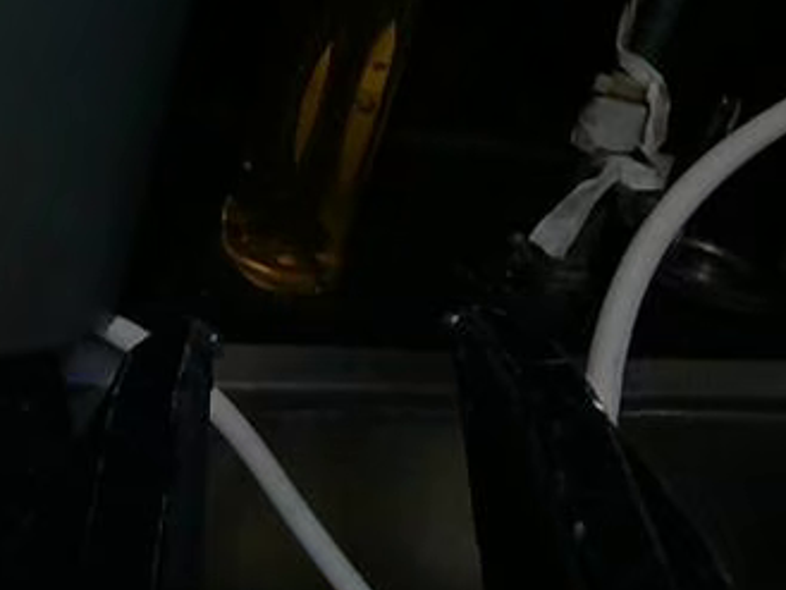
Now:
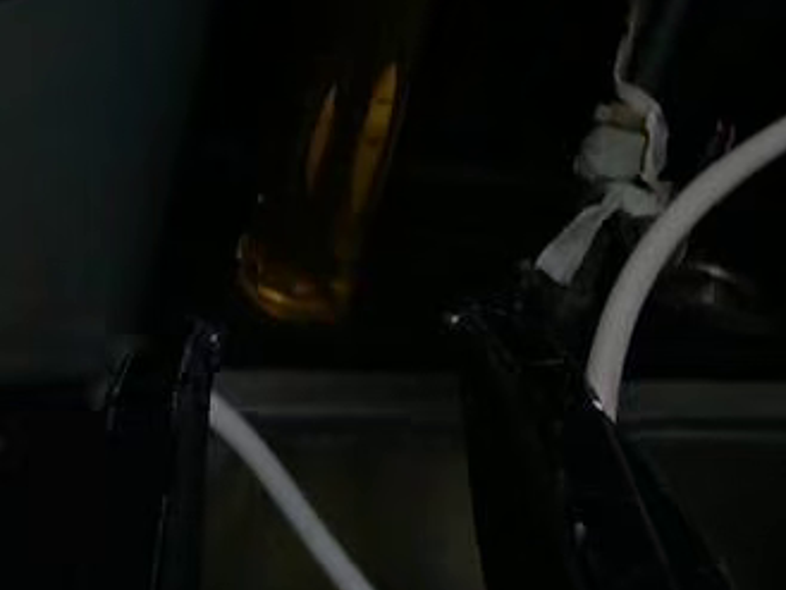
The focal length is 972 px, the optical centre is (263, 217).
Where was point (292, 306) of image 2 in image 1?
[277, 278]
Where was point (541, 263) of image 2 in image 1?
[534, 237]
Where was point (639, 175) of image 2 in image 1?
[638, 148]
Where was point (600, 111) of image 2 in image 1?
[601, 81]
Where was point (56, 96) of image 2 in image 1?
[33, 53]
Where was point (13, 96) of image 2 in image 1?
out of view
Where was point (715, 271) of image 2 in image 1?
[709, 247]
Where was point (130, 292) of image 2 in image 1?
[109, 262]
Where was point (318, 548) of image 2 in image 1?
[302, 529]
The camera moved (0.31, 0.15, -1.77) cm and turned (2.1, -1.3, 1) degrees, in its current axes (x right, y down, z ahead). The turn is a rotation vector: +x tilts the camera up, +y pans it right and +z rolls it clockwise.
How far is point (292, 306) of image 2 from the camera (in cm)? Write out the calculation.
Same point in image 1: (277, 278)
Lens distortion: small
Without the rotation = (277, 278) rotated by (-2.1, 1.3, -1) degrees = (301, 313)
Shift in x = 301 - 292 = 9 px, too small to triangulate
Estimated depth ≈ 43.6 cm
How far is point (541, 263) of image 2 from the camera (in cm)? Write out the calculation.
Same point in image 1: (534, 237)
Lens distortion: small
Without the rotation = (534, 237) rotated by (-2.1, 1.3, -1) degrees = (559, 268)
Shift in x = 559 - 541 = 18 px
Pixels from centre = 559 - 263 = 296 px
Depth = (focal length * move right - pixels from centre * move ahead) / shift = (972 * 0.31 - 296 * (-1.77)) / 18 = (301.32 - (-523.92)) / 18 = 825.24 / 18 = 45.8 cm
